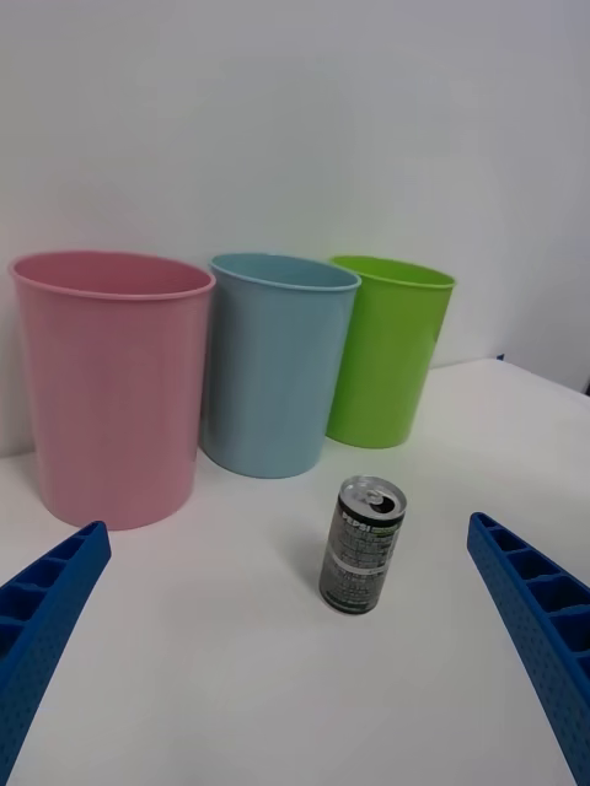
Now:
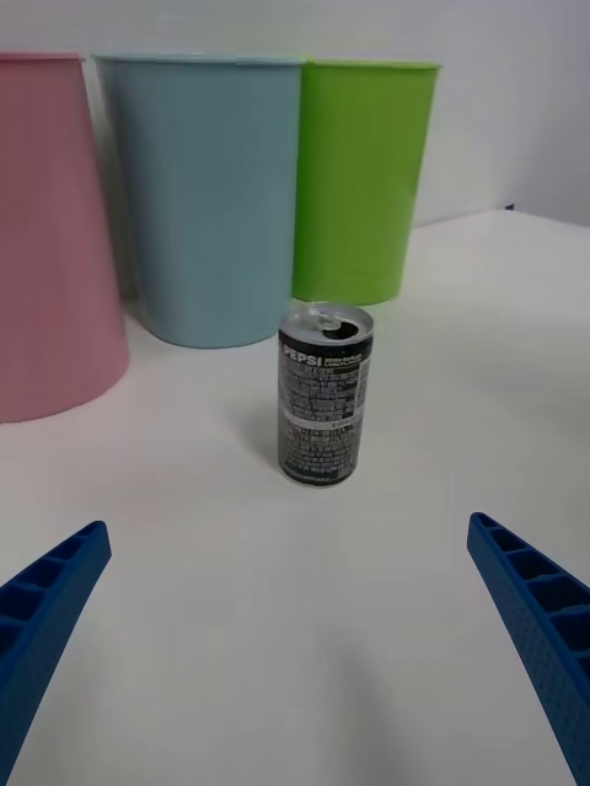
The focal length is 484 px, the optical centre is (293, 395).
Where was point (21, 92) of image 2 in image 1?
[181, 317]
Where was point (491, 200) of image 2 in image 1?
[485, 349]
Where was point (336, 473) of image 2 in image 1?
[365, 605]
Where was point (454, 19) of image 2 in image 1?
[464, 225]
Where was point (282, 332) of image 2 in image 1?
[341, 500]
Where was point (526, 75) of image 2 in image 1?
[518, 261]
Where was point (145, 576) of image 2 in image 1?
[227, 678]
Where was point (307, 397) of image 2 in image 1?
[355, 550]
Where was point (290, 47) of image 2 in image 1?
[341, 244]
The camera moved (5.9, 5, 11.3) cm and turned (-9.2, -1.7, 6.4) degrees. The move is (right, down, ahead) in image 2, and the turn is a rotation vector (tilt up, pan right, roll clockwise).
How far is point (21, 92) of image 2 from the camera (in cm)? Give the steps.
Match in image 1: (181, 317)
Lens distortion: small
Corrected for the turn = (181, 317) rotated by (9.2, 1.7, -6.4) degrees = (179, 248)
Parallax in x = 179 - 21 = 158 px
Pixels from centre = 179 - 293 = -114 px
Depth = (focal length * move right - pixels from centre * move ahead) / parallax = (484 * 5.9 - (-114) * 11.3) / 158 = (2855.6 - (-1288.2)) / 158 = 4143.8 / 158 = 26.2 cm
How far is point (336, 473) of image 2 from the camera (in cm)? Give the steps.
Match in image 1: (365, 605)
Lens distortion: small
Corrected for the turn = (365, 605) rotated by (9.2, 1.7, -6.4) degrees = (393, 509)
Parallax in x = 393 - 336 = 57 px
Pixels from centre = 393 - 293 = 100 px
Depth = (focal length * move right - pixels from centre * move ahead) / parallax = (484 * 5.9 - 100 * 11.3) / 57 = (2855.6 - 1130) / 57 = 1725.6 / 57 = 30.3 cm
